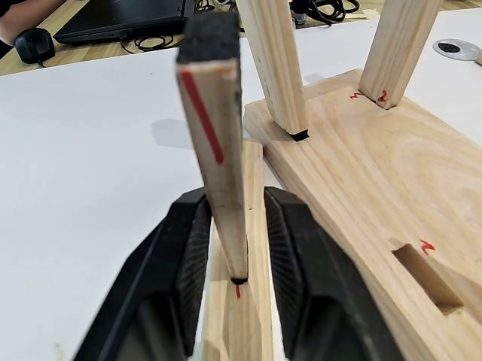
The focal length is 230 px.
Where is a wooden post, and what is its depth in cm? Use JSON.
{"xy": [407, 20], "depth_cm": 16.4}
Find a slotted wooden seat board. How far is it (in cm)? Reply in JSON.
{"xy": [388, 180], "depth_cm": 15.8}
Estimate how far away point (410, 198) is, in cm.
14.9
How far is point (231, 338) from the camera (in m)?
0.12
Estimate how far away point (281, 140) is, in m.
0.19
